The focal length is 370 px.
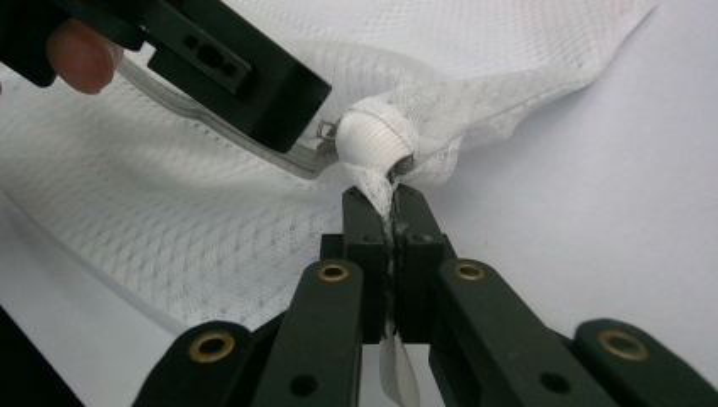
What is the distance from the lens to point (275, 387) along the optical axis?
46mm

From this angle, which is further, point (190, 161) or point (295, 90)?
point (190, 161)

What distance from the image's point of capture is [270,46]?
0.075m

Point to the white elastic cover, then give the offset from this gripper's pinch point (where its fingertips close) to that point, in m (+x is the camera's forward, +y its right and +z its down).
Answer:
(368, 141), offset (-0.012, -0.006, -0.023)

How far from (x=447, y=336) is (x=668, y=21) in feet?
0.950

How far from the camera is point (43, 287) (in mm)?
145

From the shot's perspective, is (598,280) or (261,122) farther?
(598,280)

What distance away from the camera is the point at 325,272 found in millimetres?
72

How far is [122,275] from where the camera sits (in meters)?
0.143

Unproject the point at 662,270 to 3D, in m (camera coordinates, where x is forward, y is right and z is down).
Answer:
(0.132, 0.110, 0.024)

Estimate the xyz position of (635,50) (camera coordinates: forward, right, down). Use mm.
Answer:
(221, 168, -93)

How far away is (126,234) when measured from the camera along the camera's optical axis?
156 millimetres

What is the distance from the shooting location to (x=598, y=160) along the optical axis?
16.8 cm

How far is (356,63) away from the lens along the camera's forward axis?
196mm

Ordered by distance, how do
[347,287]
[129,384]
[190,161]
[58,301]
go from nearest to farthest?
1. [347,287]
2. [129,384]
3. [58,301]
4. [190,161]

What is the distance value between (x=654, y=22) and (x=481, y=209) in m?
0.205

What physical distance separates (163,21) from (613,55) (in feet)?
0.798
